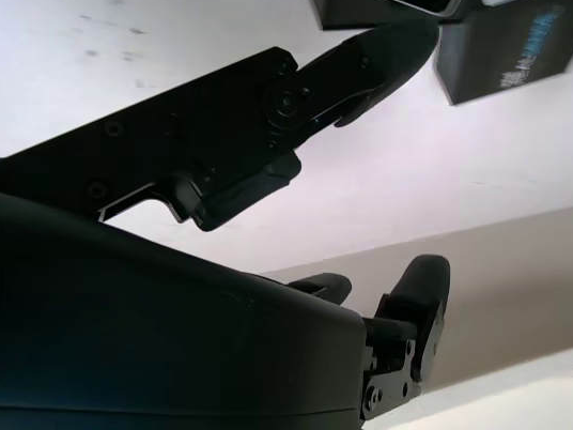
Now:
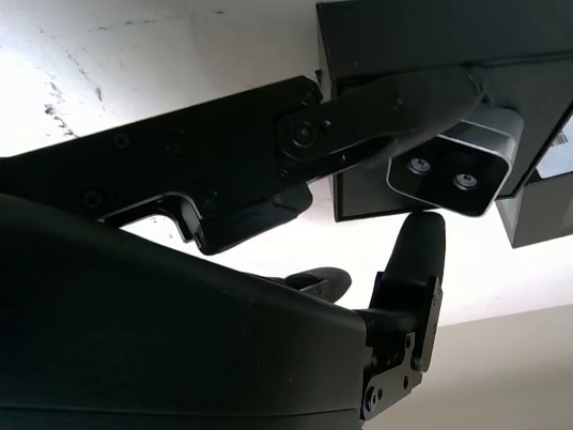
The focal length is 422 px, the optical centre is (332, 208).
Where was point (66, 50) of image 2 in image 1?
out of view
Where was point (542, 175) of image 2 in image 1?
[484, 2]
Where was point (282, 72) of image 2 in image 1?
out of view
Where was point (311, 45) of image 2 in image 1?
out of view
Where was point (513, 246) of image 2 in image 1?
[454, 103]
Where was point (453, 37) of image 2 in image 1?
out of view
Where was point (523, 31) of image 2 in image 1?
out of view
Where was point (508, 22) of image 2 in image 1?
out of view
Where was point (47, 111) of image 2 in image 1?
out of view
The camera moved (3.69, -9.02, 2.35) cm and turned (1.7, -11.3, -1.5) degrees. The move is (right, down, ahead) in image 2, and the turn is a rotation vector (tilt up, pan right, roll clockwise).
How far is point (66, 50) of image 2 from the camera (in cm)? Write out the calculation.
Same point in image 1: out of view, so can't triangulate
Depth ~ 14.0 cm
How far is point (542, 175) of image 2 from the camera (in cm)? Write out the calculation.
Same point in image 1: (484, 2)
Lens distortion: small
Without the rotation = (484, 2) rotated by (-1.7, 11.3, 1.5) degrees = (589, 3)
Shift in y = 3 - 175 = -172 px
Pixels from centre = 3 - 208 = -205 px
Depth = (focal length * move down - pixels from centre * move ahead) / shift = (422 * (-9.02) - (-205) * 2.35) / (-172) = (-3806.44 - (-481.75)) / (-172) = -3324.69 / (-172) = 19.3 cm
